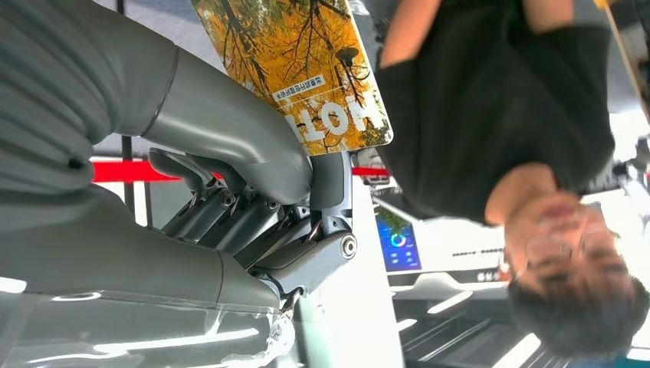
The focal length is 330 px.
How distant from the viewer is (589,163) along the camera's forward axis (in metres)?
0.605

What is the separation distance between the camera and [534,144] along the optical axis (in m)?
0.603

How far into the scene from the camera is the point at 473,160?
631mm

